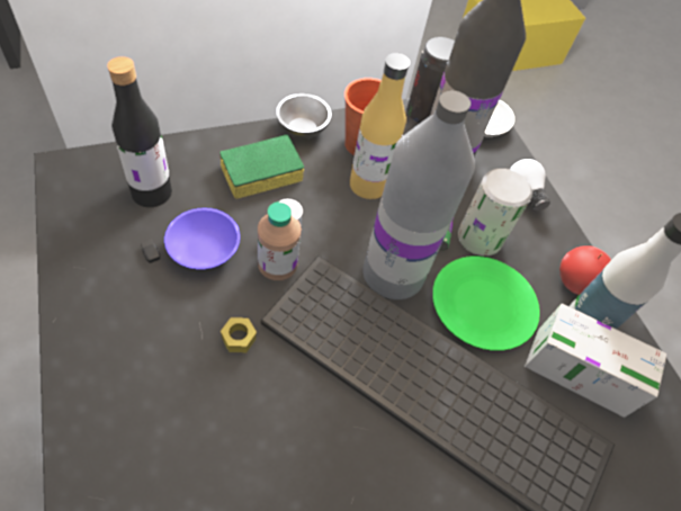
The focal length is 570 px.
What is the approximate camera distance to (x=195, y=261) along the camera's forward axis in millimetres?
785

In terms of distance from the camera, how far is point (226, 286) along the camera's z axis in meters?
0.774

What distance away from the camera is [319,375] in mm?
718

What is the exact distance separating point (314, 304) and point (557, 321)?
301mm

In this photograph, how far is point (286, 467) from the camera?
652mm

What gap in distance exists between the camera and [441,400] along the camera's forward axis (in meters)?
0.702

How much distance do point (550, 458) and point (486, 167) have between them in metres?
0.468

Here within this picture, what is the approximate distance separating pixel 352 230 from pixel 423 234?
19.9 cm

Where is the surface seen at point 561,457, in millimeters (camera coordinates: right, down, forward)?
(254, 234, 680)

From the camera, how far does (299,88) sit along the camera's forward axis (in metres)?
1.307

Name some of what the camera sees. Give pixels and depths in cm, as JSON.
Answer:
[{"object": "bottle", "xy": [137, 137], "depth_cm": 71.9}, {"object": "bulb", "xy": [536, 181], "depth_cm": 88.7}]

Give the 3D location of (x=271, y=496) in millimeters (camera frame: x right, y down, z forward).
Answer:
(-77, 268, 632)

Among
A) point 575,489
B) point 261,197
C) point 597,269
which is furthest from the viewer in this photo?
point 261,197

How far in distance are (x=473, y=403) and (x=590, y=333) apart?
164 millimetres

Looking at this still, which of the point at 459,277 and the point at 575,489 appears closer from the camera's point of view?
the point at 575,489

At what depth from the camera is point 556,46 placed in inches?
85.24

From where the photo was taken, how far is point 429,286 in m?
0.812
